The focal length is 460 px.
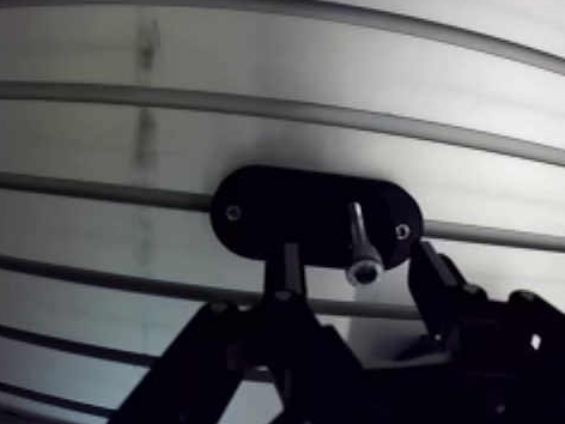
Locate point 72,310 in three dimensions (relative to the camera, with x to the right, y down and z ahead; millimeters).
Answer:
(-122, 57, 243)

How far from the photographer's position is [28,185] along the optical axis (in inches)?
8.92

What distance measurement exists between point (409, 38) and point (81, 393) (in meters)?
0.282

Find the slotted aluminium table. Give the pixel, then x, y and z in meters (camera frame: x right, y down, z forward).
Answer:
(72, 141), at (-0.107, -0.036, 0.215)

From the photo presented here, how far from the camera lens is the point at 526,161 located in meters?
0.220

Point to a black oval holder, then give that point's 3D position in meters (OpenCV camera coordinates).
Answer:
(269, 207), at (-0.006, -0.002, 0.212)

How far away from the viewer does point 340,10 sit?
20.5 cm

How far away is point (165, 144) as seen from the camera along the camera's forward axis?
0.710ft

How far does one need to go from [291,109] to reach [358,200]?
0.054 metres

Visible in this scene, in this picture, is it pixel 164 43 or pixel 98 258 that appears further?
pixel 98 258

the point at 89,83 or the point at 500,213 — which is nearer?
the point at 89,83

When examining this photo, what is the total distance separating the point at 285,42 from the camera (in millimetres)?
204

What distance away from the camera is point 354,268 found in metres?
0.173

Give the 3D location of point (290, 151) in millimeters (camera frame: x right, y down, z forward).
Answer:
(4, -29, 219)

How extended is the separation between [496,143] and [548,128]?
3.3 centimetres

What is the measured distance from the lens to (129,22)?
199 mm

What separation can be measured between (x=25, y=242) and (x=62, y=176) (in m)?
0.048

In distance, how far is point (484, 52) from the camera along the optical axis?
205 mm
